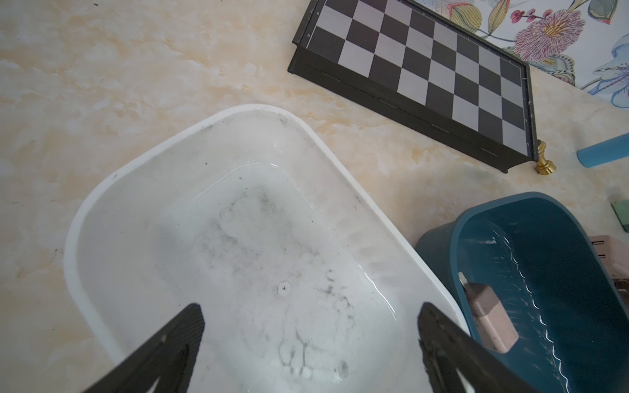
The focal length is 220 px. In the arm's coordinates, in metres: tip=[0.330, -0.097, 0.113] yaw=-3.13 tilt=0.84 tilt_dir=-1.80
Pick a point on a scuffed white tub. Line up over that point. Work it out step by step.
Scuffed white tub: pixel (237, 223)
Where the gripper would land: (282, 296)
Gap right in the picture ≈ -0.043 m
Gap up in the picture ≈ 0.057 m
Picture right, in the arm's axes = (cos(yaw), sin(yaw)) = (cos(-3.13), sin(-3.13)) = (-1.000, -0.012)
Picture up, in the arm's axes = (-sin(yaw), cos(yaw)) = (0.012, -1.000)
Move = gap right * picture right + gap up * picture up = -0.043 * (-1.000, -0.012) + 0.057 * (0.012, -1.000) = (0.044, -0.056) m
New position = tip + move = (0.330, -0.097) + (0.044, -0.056) = (0.374, -0.153) m
Distance to move = sqrt(0.044^2 + (-0.056)^2) = 0.071 m
Already lined up (within 0.02 m)? 0.071 >= 0.02, so no
